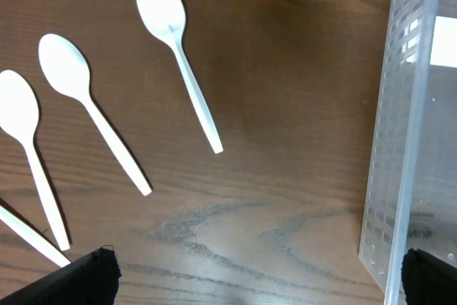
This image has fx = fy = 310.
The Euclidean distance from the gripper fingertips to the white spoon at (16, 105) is 11.4 in.
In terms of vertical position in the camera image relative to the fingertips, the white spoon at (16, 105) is further up.
